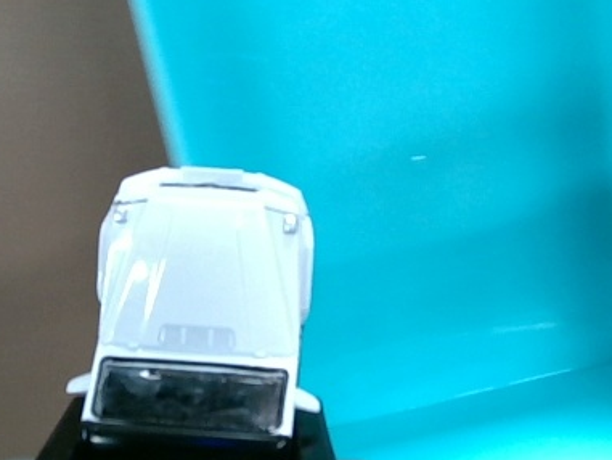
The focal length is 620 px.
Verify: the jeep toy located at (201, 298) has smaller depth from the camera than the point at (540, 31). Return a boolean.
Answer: True
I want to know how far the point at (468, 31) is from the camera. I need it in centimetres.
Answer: 34.2
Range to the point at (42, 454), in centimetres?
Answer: 12.7
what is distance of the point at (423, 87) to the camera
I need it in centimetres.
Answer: 34.6
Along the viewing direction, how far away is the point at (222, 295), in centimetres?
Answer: 13.7
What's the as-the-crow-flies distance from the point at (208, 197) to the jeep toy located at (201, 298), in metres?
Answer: 0.023
